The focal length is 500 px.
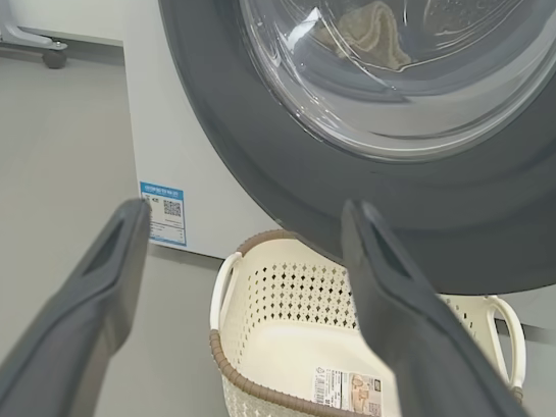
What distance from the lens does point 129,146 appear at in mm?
1048

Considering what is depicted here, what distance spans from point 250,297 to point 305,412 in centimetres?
21.4

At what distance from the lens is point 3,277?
2.412ft

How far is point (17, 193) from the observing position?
2.946 feet

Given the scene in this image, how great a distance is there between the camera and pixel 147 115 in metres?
0.621

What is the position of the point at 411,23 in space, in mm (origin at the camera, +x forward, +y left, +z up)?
(542, -150, 205)

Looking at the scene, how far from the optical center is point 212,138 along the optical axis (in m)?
0.565

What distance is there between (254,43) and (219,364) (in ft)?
1.062

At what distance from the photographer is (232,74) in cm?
51.7

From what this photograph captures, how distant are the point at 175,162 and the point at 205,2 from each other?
9.53 inches

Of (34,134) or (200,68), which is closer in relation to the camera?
(200,68)

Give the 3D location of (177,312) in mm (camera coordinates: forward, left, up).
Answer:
(709, 141, -144)

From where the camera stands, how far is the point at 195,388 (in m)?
0.624

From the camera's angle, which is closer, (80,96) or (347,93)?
(347,93)

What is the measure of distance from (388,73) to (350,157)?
0.112 metres

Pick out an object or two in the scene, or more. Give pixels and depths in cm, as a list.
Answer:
- clothes [372,33]: 56.0 cm
- basket [296,339]: 68.3 cm

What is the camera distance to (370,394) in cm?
62.6

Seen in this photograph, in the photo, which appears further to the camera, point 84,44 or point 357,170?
point 84,44
